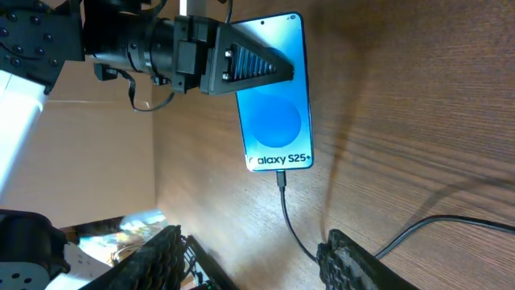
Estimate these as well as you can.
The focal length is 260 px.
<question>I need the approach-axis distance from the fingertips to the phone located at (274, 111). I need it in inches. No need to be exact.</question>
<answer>7 inches</answer>
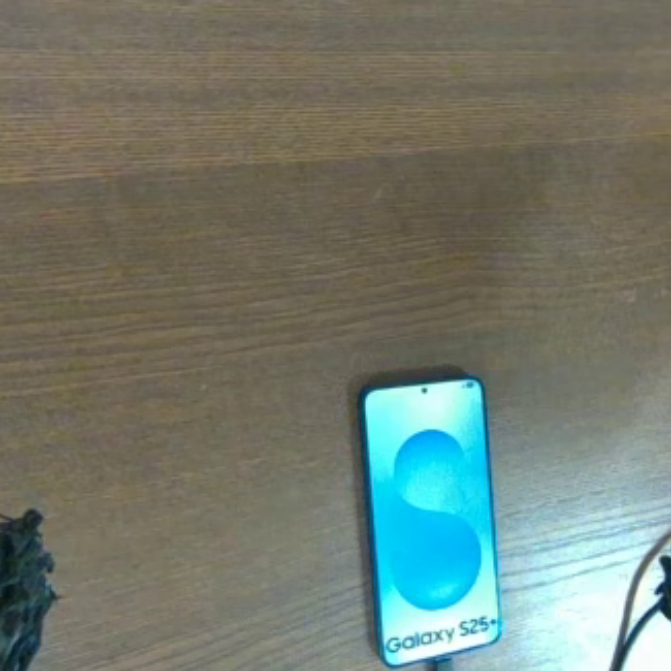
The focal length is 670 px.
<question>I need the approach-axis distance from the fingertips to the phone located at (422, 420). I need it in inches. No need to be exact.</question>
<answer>10 inches</answer>
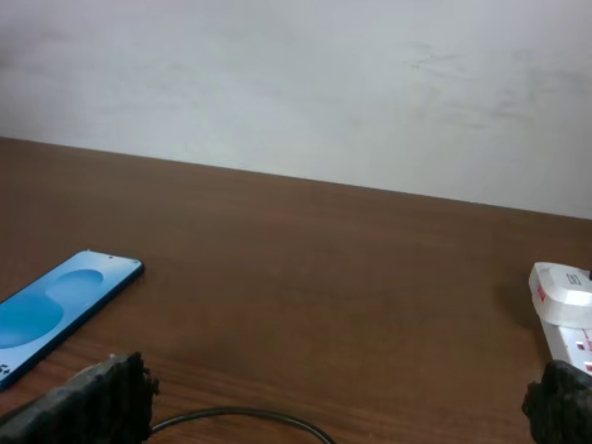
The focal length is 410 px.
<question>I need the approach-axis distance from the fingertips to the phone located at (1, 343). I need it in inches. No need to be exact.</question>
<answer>6 inches</answer>
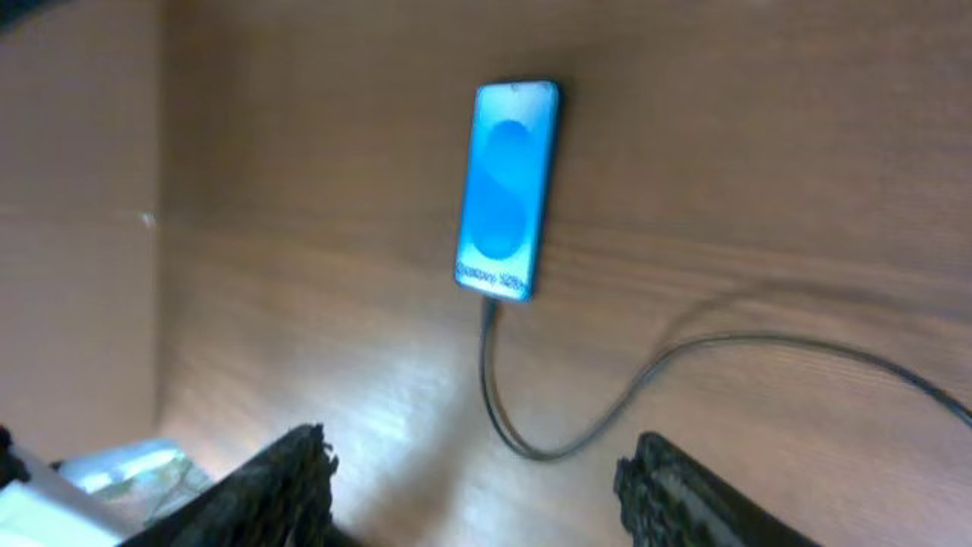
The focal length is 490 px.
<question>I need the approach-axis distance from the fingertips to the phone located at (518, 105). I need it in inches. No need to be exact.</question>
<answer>12 inches</answer>
